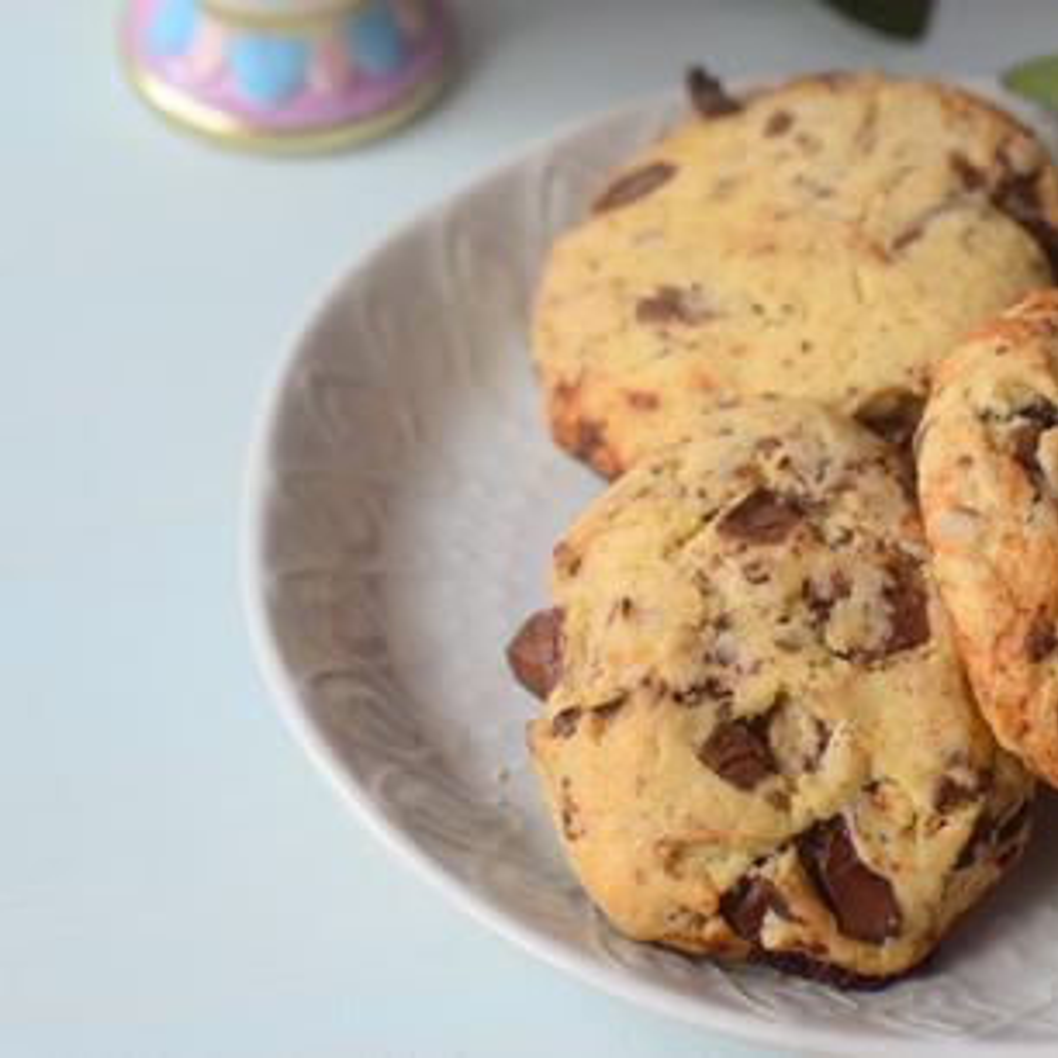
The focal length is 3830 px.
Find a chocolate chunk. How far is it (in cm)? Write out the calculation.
Location: (828, 969)
Edge pixels: (752, 959), (914, 973)
Span in the image = sqrt((914 - 752)^2 + (973 - 959)^2) = 163 px
Physical span: about 1.9 cm
Distance = focal length * physical span / span in the image = 3830 * 1.9 / 163 = 44.6 cm
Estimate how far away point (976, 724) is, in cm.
45.2
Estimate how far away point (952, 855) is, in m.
0.45
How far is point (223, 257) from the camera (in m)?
0.58
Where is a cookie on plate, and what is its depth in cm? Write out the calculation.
Location: (765, 703)
Edge pixels: (689, 447), (848, 980)
Span in the image = sqrt((848 - 689)^2 + (980 - 447)^2) = 556 px
Physical span: about 6.5 cm
Distance = focal length * physical span / span in the image = 3830 * 6.5 / 556 = 44.8 cm
